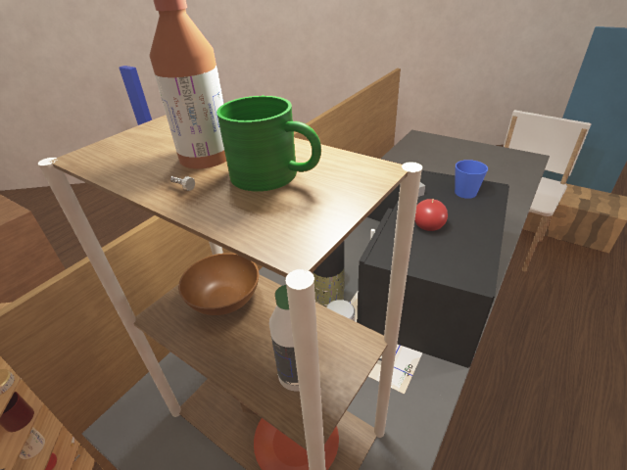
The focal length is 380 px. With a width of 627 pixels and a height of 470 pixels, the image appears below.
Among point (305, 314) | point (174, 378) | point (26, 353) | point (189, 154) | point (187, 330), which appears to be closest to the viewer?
point (305, 314)

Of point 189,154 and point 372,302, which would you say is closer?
point 189,154

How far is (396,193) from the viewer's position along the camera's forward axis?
4.234 feet

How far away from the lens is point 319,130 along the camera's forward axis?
4.798 ft

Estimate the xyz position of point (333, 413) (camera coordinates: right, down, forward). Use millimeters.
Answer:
(27, 245, 525)

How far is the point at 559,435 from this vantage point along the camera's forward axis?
5.465 feet

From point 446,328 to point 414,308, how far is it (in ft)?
0.270

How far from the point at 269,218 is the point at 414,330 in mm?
674

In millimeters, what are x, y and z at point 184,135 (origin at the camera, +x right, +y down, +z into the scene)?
(-143, -110, 426)

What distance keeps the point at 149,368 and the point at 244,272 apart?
266mm

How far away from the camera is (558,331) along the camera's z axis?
2092 millimetres

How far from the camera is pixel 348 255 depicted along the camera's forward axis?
126.5 cm

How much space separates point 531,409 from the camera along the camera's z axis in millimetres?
1759

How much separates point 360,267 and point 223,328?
0.362 m

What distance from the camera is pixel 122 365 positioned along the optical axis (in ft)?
3.288

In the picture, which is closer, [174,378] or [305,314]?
[305,314]

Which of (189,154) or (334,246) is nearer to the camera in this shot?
(334,246)

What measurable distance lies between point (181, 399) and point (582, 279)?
248.8cm

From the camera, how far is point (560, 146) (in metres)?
2.328

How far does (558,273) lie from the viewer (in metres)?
2.439

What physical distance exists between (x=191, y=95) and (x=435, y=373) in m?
0.813

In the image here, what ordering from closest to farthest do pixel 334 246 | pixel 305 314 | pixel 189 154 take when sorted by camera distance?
pixel 305 314 < pixel 334 246 < pixel 189 154

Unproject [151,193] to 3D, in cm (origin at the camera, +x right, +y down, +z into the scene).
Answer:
(-17.3, -4.4, 41.0)
